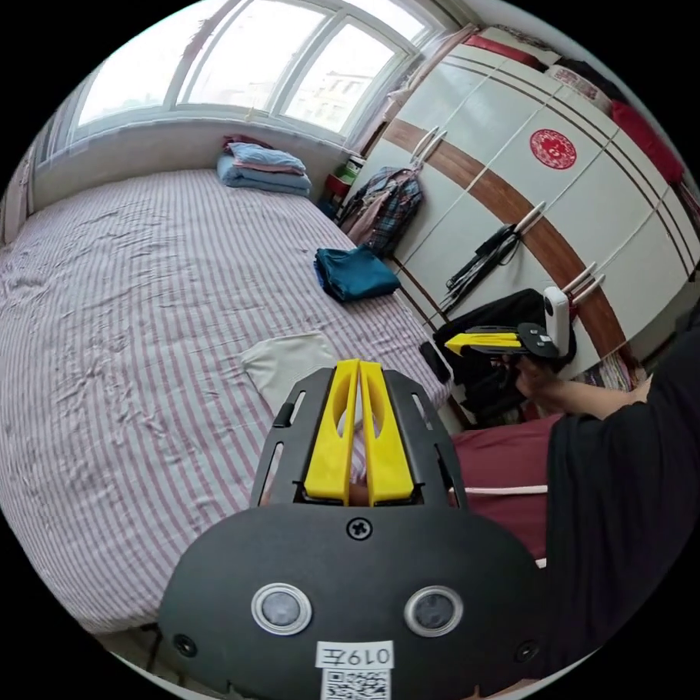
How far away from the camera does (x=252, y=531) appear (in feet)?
0.135

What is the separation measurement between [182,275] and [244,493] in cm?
55.5

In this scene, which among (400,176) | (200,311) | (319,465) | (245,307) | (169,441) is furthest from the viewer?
(400,176)

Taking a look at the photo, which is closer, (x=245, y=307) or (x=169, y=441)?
(x=169, y=441)

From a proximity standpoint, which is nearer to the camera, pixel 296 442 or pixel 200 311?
pixel 296 442

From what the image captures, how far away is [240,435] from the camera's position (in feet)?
1.184

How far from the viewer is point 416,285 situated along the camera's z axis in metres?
1.360

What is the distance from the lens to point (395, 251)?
54.04 inches

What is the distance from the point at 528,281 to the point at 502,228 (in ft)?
0.975

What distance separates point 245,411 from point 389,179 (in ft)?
4.738

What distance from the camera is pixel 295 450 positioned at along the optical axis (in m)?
0.070

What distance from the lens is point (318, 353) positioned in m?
0.524

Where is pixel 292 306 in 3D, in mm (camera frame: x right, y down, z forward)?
(-162, -123, 595)

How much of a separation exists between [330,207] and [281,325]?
1.556 metres

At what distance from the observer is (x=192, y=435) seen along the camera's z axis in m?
0.317

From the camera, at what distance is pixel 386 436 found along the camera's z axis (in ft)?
0.251

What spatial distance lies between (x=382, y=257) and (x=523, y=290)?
0.882m

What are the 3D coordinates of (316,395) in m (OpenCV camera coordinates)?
(-0.015, 0.020, 0.094)

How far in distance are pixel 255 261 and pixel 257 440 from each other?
536mm

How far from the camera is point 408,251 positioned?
1.310 m

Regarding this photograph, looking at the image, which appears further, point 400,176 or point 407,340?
point 400,176

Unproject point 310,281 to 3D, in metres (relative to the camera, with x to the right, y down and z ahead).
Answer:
(-0.131, -0.225, 0.690)

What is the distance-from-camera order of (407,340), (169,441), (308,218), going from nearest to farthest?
(169,441) < (407,340) < (308,218)
